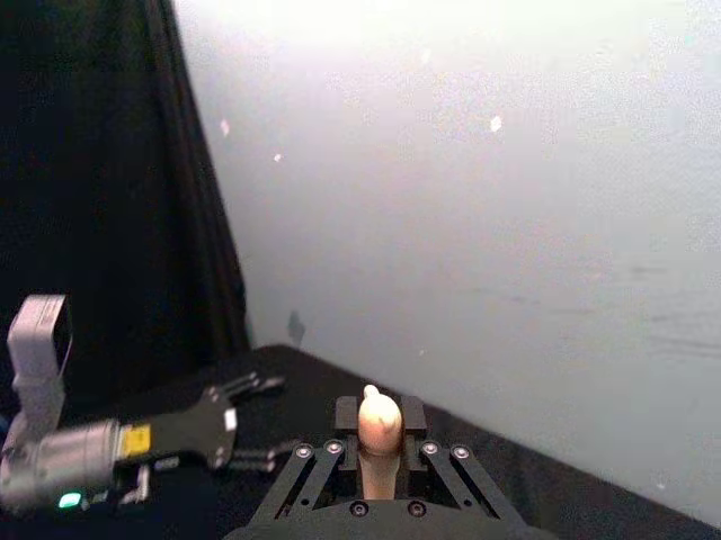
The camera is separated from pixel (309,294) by 0.799 meters.
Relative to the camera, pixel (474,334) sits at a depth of 0.527 meters.
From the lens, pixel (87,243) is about 0.878 meters away.
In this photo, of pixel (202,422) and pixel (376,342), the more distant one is pixel (376,342).
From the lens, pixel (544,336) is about 0.456 meters away.
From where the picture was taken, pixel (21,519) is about 0.502 meters away.
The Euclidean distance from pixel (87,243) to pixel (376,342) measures 0.624 meters.
